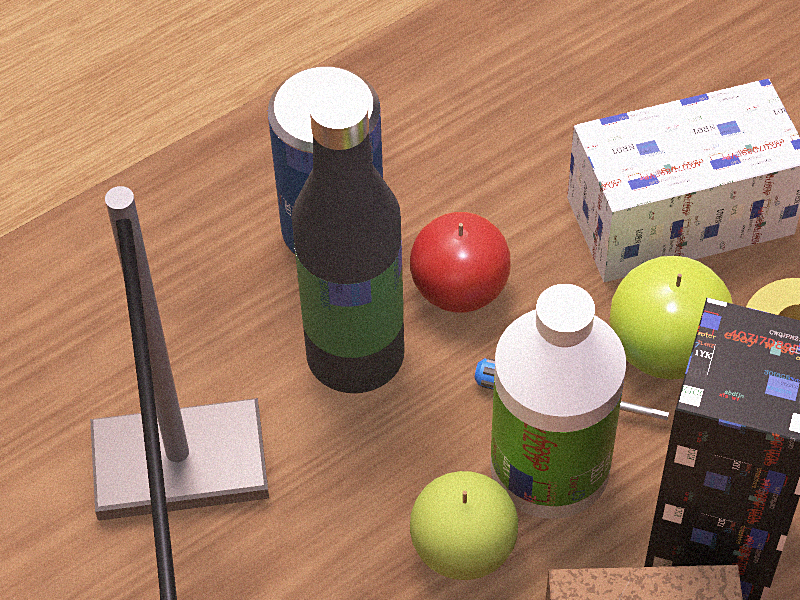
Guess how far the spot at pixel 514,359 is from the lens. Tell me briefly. Roughly 100.3 centimetres.
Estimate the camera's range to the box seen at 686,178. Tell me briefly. Approximately 113.5 centimetres.
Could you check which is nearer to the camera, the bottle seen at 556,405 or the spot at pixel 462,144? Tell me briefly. Should be the bottle seen at 556,405.
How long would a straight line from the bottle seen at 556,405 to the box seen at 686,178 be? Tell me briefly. That's roughly 21.0 centimetres.
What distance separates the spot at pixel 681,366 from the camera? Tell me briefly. It's roughly 110.4 centimetres from the lens.
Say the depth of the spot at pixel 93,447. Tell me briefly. Close to 110.7 centimetres.
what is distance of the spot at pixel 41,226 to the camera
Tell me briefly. Somewhere near 121.6 centimetres.
